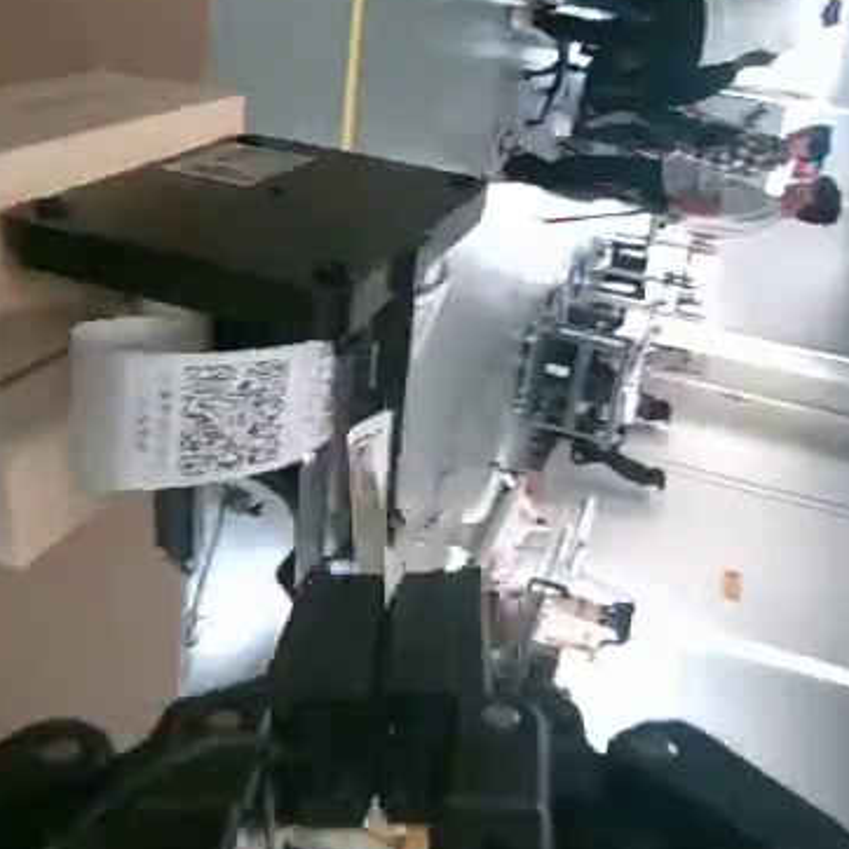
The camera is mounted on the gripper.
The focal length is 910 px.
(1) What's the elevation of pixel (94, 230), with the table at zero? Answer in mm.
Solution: Measured up from the table, pixel (94, 230) is at 138 mm.
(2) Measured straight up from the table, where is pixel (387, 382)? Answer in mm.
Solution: Pixel (387, 382) is 244 mm above the table.
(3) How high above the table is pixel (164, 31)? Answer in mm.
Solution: Pixel (164, 31) is 0 mm above the table.
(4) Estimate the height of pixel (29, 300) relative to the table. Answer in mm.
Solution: Pixel (29, 300) is 98 mm above the table.
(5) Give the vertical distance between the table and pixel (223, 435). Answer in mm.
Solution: Pixel (223, 435) is 216 mm above the table.
